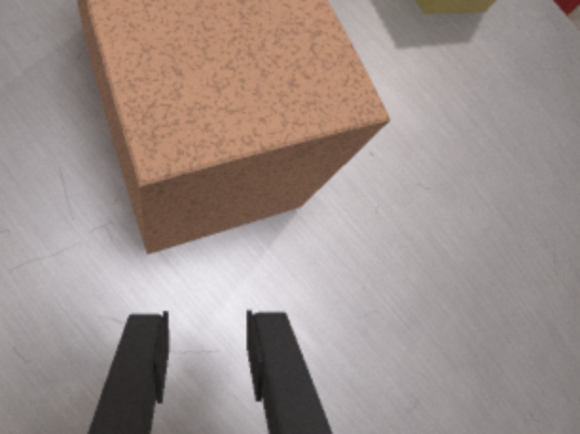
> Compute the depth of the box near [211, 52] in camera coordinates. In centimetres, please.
Approximately 11.0 cm.
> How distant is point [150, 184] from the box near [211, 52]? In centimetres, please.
Approximately 3.8 cm.
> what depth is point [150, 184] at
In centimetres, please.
Approximately 9.8 cm.
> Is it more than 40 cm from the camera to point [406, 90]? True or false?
False.
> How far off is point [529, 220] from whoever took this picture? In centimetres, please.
Approximately 23.5 cm.
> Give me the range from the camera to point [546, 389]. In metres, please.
Approximately 0.212 m.
